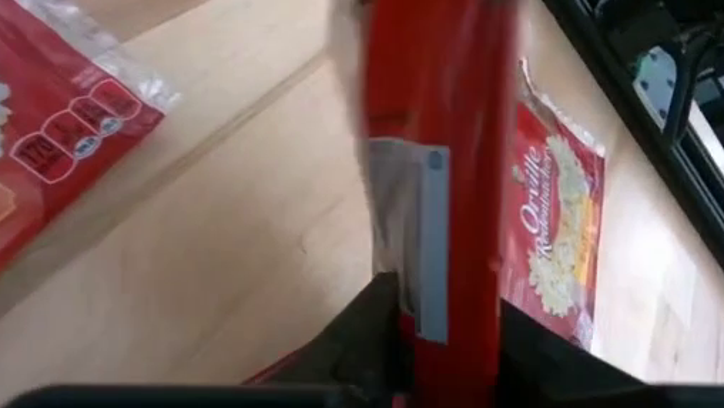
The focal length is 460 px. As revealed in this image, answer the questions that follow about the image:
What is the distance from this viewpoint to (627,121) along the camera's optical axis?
0.382 meters

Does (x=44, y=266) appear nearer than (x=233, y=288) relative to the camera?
Yes

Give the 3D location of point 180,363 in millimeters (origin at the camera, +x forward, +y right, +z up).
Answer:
(144, -57, -50)

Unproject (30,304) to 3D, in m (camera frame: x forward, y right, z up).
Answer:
(0.127, -0.091, -0.028)

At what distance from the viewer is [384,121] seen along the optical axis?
0.070m

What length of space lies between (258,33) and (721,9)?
319mm

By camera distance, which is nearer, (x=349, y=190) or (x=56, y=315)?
(x=56, y=315)

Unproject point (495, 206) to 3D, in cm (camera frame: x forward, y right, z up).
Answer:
(6.2, 1.8, 0.0)

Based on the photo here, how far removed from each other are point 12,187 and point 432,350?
0.397 feet

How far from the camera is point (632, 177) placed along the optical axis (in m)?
0.363

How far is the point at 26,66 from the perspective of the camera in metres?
0.135

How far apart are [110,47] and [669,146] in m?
0.408

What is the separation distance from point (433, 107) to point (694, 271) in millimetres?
426

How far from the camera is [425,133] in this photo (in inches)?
2.45

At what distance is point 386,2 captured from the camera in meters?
0.067

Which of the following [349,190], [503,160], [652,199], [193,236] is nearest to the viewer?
[503,160]

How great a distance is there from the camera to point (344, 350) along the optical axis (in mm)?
67

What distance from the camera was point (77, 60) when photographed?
0.147 m

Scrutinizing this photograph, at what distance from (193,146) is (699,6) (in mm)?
353

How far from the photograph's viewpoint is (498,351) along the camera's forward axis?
0.069 m

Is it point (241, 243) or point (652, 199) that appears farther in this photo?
point (652, 199)

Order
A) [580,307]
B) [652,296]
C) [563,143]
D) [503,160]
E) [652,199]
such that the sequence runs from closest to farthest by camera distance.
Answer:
[503,160]
[580,307]
[563,143]
[652,296]
[652,199]

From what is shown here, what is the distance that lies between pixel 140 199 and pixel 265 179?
0.046m
